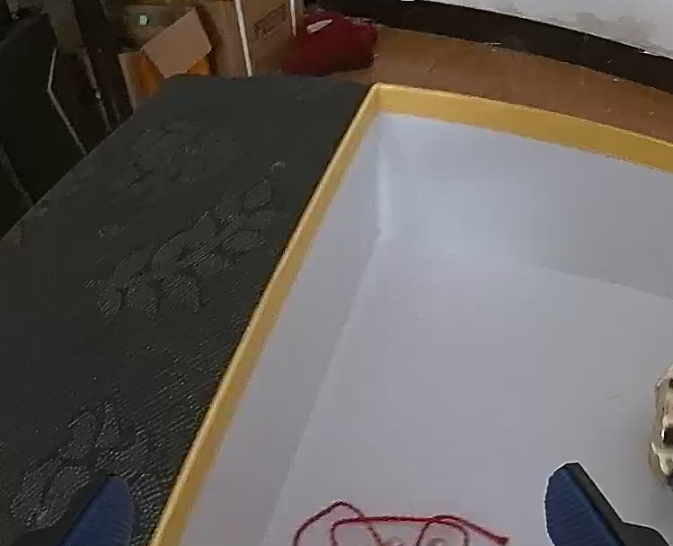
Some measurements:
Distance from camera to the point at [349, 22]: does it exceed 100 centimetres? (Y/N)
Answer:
Y
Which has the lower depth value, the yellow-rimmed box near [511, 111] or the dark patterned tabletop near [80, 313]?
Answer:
In the depth comparison of the yellow-rimmed box near [511, 111] and the dark patterned tabletop near [80, 313], the closer one is the yellow-rimmed box.
